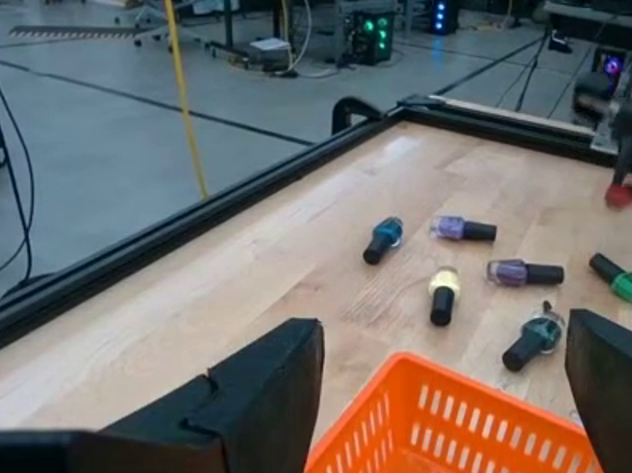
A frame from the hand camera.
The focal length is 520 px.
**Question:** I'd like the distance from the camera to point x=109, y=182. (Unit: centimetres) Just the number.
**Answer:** 262

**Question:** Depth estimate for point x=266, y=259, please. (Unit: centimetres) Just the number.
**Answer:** 45

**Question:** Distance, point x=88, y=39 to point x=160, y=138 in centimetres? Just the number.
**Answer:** 295

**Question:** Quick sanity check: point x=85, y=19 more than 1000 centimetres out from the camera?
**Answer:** nope

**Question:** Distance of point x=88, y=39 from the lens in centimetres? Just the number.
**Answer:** 543

